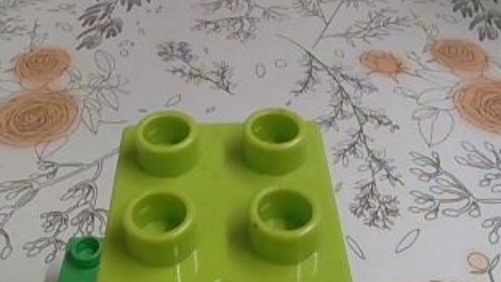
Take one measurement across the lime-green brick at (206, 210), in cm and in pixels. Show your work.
Actual size: about 3.1 cm
Opposite edges: (111, 212), (337, 208)
Size in the image = sqrt((337 - 111)^2 + (212 - 208)^2) = 226 px
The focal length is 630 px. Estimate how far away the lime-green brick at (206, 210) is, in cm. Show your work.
Depth = focal length * actual size / size in the image = 630 * 3.1 / 226 = 8.6 cm
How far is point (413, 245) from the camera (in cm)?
21.1
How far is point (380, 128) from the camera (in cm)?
26.0
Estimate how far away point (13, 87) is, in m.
0.29
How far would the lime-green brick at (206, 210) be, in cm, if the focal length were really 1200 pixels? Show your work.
Depth = focal length * actual size / size in the image = 1200 * 3.1 / 226 = 16.5 cm
